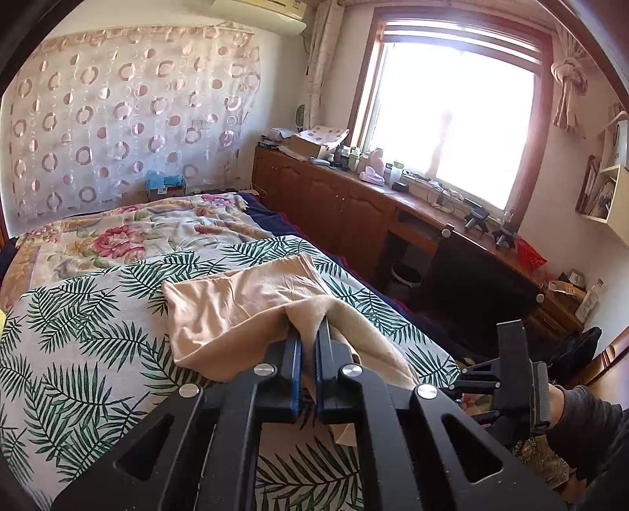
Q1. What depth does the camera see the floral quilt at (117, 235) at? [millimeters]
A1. The range from the camera to the floral quilt at (117, 235) is 833 mm.

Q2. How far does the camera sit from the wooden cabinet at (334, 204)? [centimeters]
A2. Seen from the camera, the wooden cabinet at (334, 204) lies at a depth of 163.7 cm.

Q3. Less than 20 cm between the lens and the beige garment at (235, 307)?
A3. Nope

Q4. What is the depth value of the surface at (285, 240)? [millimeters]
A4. The camera is separated from the surface at (285, 240) by 547 mm.

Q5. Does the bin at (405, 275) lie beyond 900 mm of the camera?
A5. Yep

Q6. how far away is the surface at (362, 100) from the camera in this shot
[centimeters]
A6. The surface at (362, 100) lies at roughly 169.1 cm from the camera.

